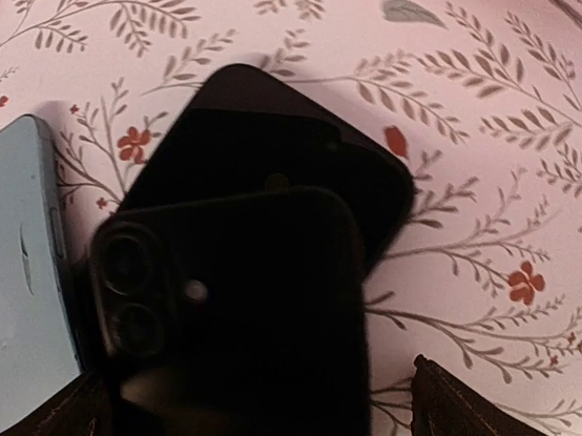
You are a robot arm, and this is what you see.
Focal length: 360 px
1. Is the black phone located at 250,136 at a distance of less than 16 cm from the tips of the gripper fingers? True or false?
True
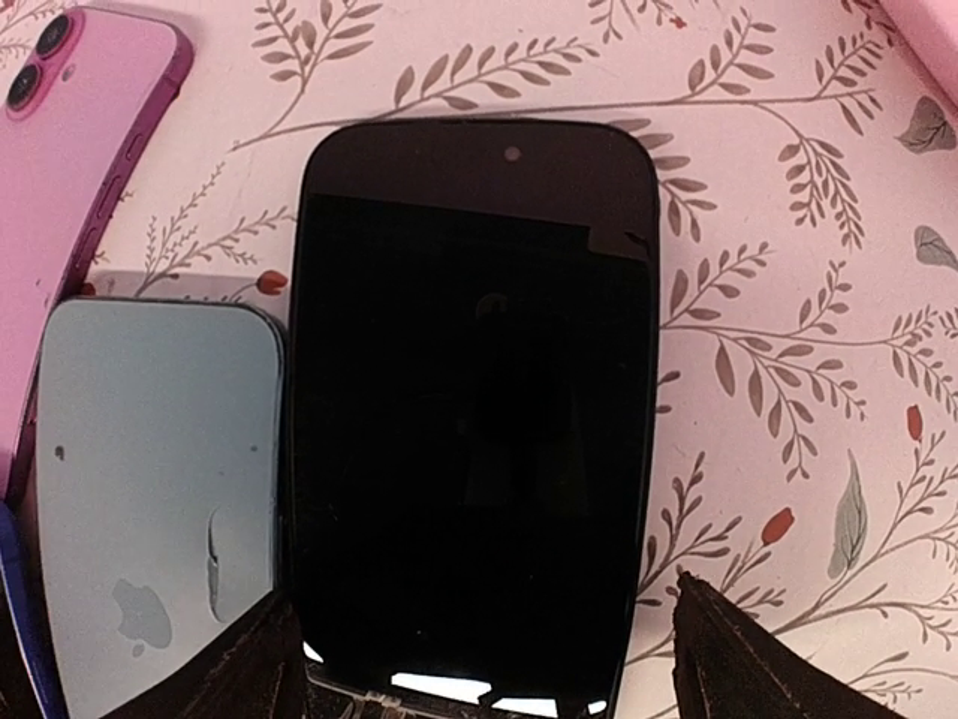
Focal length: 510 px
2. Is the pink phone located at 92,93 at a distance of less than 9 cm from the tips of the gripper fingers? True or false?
False
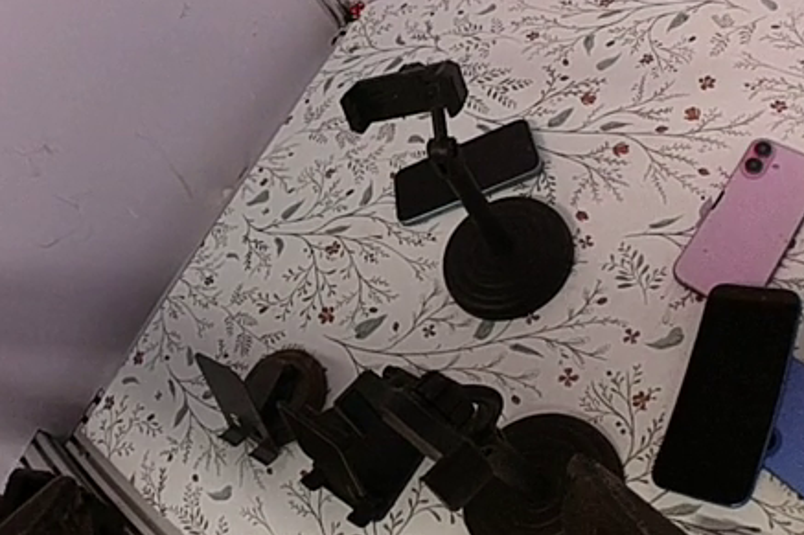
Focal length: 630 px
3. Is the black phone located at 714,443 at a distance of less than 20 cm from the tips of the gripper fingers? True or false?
False
